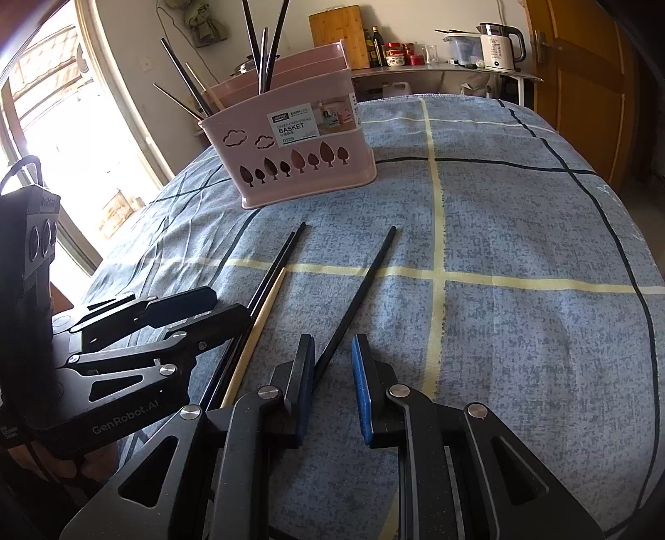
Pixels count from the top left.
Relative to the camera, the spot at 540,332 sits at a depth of 10 centimetres.
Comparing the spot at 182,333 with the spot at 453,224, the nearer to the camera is the spot at 182,333.
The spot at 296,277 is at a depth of 17 centimetres.
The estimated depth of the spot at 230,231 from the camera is 23 centimetres.
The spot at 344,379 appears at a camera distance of 12 centimetres.
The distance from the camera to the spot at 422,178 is 21 centimetres.
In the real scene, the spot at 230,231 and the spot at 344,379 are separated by 18 centimetres, point to point.
